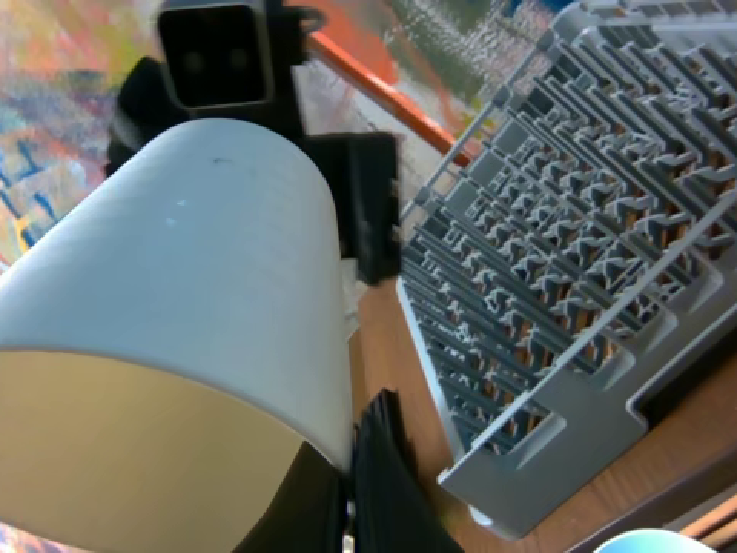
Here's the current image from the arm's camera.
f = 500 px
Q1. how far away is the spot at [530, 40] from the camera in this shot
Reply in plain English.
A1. Relative to the camera, the spot at [530, 40] sits at a depth of 87.8 cm.

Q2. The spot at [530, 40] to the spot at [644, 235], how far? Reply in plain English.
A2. The distance from the spot at [530, 40] to the spot at [644, 235] is 54.1 cm.

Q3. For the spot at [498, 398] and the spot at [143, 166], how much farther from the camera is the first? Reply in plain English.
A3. Along the optical axis, the spot at [498, 398] is offset behind the spot at [143, 166] by 42.7 cm.

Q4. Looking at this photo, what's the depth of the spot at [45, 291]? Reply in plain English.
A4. From the viewpoint of this photo, the spot at [45, 291] is 7.4 cm away.

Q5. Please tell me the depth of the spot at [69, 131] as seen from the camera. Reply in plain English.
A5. Looking through the camera, the spot at [69, 131] is about 88.9 cm away.

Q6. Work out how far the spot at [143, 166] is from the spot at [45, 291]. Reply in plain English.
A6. The spot at [45, 291] lies at a distance from the spot at [143, 166] of about 4.6 cm.

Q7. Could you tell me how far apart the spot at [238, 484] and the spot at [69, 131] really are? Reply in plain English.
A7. The distance of the spot at [238, 484] from the spot at [69, 131] is about 98.0 cm.

